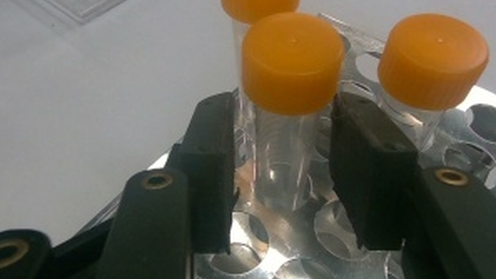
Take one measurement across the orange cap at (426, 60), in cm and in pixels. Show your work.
True size ≈ 1.9 cm
Edge pixels: (386, 47), (478, 77)
Size in pixels = √((478 - 386)² + (77 - 47)²) = 97 px
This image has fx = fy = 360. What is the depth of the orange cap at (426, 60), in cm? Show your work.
Depth = focal length · true size / size in pixels = 360 · 1.9 / 97 = 7.1 cm
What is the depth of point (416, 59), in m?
0.075
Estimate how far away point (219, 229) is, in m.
0.077
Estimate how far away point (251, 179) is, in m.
0.104
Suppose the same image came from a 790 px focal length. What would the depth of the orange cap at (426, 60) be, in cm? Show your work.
Depth = focal length · true size / size in pixels = 790 · 1.9 / 97 = 15.5 cm
